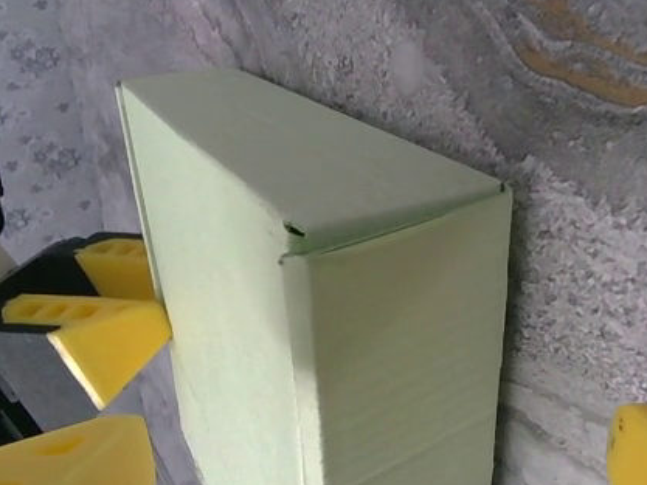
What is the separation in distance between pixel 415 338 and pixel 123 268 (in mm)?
199

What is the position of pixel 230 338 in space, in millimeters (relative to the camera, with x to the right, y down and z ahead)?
(-21, 22, 143)

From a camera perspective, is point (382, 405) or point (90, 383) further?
point (90, 383)

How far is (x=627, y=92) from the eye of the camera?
0.276 ft

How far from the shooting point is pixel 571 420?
0.111 metres

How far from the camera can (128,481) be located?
91mm

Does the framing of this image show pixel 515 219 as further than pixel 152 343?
No

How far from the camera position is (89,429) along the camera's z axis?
8.9cm

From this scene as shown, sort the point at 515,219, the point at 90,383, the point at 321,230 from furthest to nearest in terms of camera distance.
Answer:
the point at 90,383, the point at 515,219, the point at 321,230

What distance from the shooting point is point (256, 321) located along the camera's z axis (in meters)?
0.117

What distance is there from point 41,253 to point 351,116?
0.637 ft

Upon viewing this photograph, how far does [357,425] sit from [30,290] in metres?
0.223

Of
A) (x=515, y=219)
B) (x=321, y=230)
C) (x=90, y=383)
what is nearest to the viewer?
(x=321, y=230)

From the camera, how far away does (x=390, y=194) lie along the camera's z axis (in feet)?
0.328

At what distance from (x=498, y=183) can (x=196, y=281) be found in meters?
0.092

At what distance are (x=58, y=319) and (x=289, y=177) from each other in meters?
0.159

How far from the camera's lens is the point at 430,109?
12.7cm

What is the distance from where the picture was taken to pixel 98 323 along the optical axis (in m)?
0.228

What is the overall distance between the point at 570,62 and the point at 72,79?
655mm

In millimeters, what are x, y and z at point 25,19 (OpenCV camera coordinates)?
(-330, -249, 684)

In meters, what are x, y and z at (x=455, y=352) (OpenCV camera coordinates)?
(0.024, 0.020, 0.110)

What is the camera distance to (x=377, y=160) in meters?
0.118

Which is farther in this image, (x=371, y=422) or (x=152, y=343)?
(x=152, y=343)
